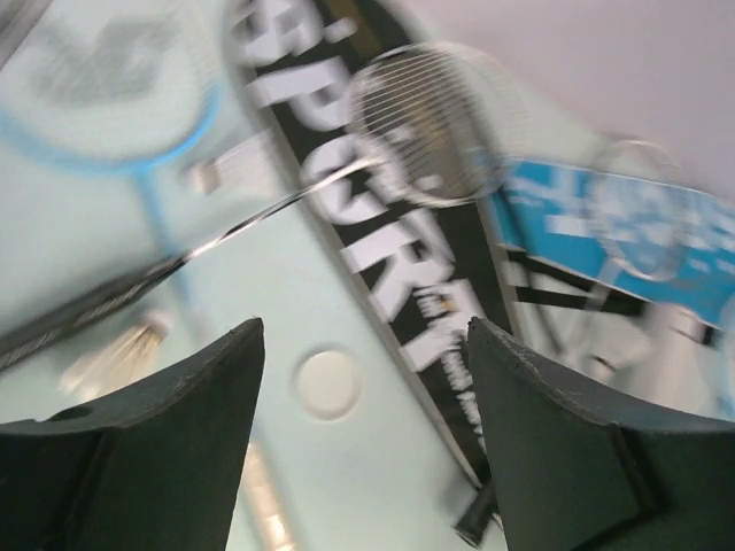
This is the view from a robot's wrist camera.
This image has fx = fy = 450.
distance from fingertips to the white shuttlecock at (123, 362) ... 0.290 metres
